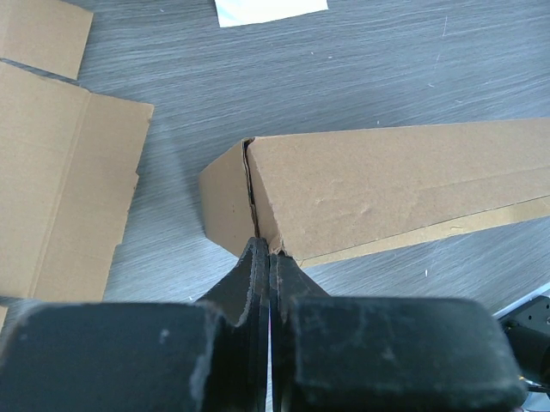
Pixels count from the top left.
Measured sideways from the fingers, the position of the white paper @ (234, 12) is 35 mm to the left.
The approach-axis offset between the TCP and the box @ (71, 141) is 141 mm.
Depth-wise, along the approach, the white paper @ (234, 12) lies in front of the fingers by 272 mm.
